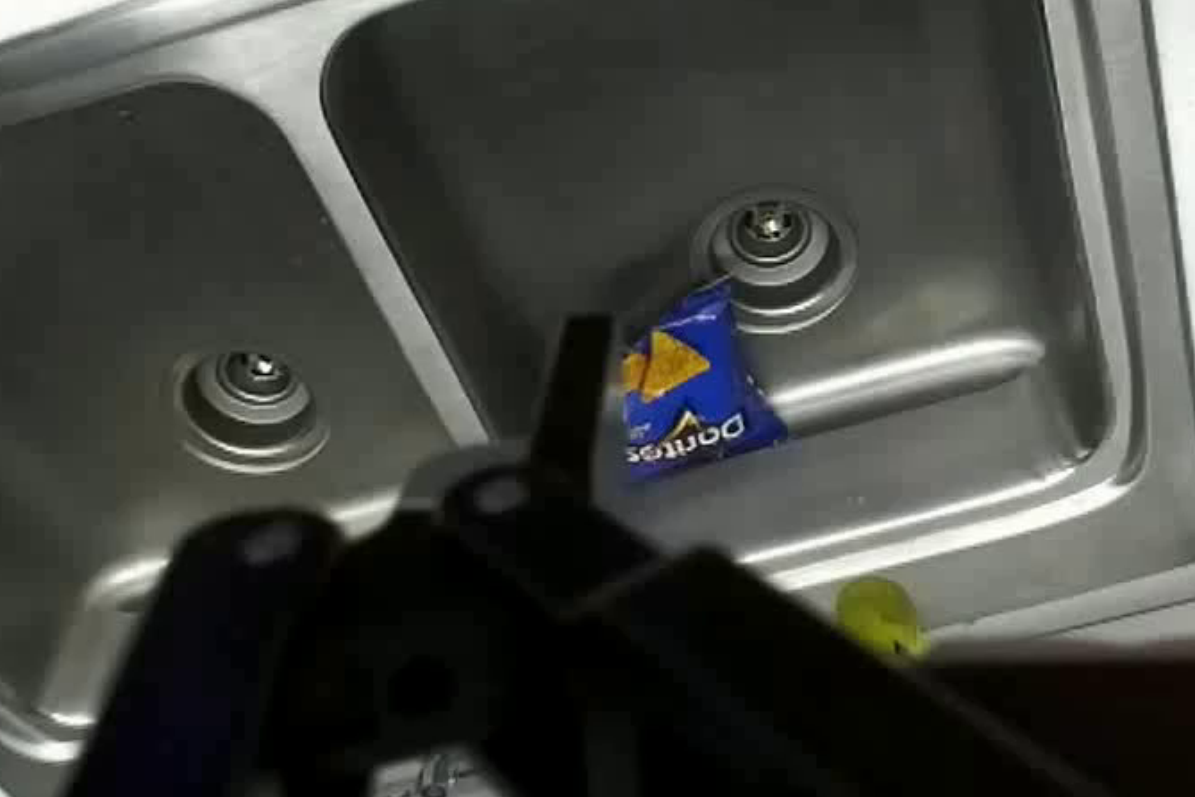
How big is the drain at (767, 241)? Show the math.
Physical span ≈ 9.9 cm
Opposite edges: (733, 199), (825, 313)
Span in the image = √((825 - 733)² + (313 - 199)²) = 146 px
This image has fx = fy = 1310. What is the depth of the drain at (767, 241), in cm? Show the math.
Distance from the camera = focal length · physical span / span in the image = 1310 · 9.9 / 146 = 88.8 cm
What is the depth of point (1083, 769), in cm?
8.5
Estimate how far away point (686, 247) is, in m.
0.832
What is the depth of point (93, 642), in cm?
89.7
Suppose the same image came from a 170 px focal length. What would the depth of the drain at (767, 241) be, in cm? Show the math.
Distance from the camera = focal length · physical span / span in the image = 170 · 9.9 / 146 = 11.5 cm
